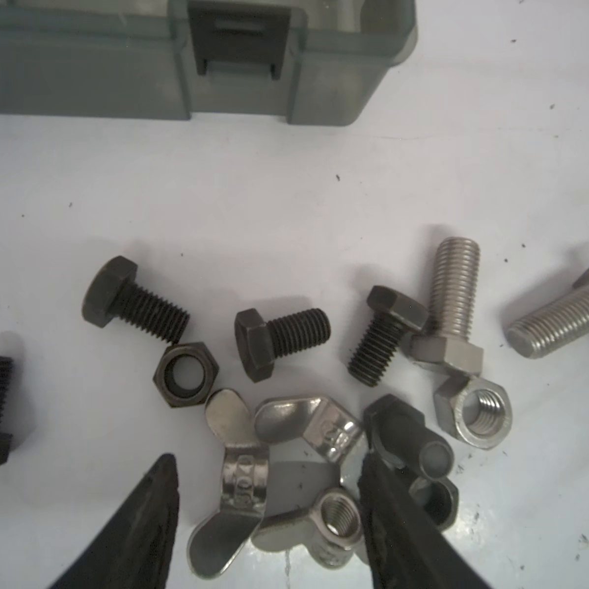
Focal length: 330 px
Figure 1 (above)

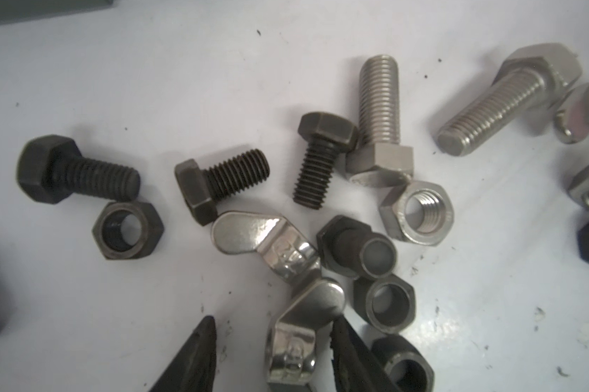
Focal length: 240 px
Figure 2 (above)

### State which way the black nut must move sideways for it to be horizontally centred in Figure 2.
right

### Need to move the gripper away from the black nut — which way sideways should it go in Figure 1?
right

